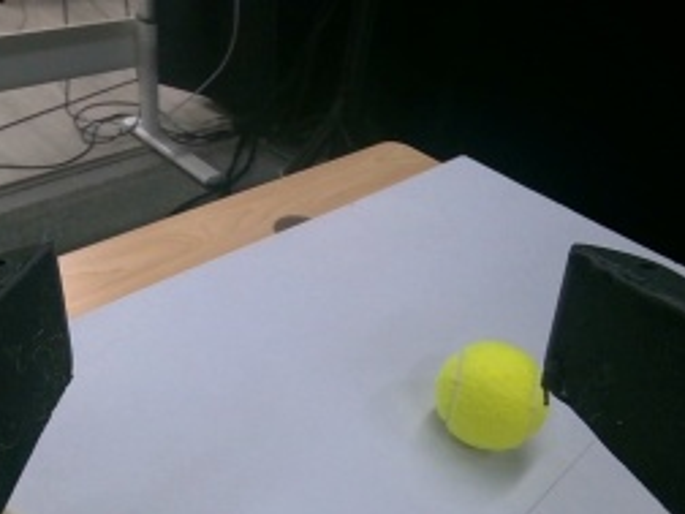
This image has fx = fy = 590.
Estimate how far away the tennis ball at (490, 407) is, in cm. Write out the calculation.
Physical span ≈ 6.4 cm
Edges: (490, 341), (490, 450)
Span in the image = 450 - 341 = 109 px
Distance from the camera = focal length * physical span / span in the image = 590 * 6.4 / 109 = 34.6 cm
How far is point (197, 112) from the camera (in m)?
2.250
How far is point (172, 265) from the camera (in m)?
0.516
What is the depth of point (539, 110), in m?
1.239
